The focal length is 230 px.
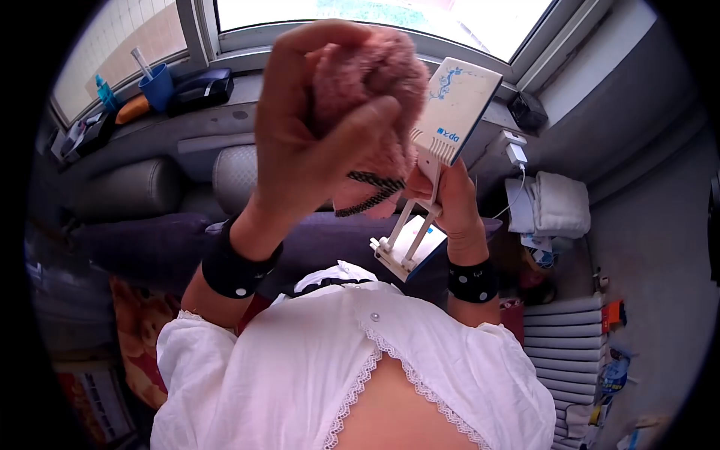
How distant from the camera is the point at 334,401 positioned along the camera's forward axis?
0.125m

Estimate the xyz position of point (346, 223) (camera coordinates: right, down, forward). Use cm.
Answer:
(-6.0, -1.3, 45.7)

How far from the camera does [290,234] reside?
1.409 feet

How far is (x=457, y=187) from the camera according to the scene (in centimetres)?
19.4

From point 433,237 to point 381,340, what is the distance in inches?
7.41

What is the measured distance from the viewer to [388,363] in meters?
0.169

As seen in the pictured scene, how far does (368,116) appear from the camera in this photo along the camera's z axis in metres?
0.089

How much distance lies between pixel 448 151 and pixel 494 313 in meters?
0.239

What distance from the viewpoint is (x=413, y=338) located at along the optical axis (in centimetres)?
19.0

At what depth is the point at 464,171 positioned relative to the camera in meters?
0.188

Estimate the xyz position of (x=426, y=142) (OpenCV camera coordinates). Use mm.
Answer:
(40, -70, 174)

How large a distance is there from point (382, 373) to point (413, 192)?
170 millimetres

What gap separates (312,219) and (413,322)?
11.77 inches

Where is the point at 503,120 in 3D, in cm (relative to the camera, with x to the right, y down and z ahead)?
(32.2, -27.7, 47.7)

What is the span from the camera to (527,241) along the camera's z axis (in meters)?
0.622

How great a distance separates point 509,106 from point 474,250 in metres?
0.520

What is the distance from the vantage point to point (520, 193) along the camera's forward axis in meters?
0.632

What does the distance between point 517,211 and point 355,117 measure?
703 millimetres
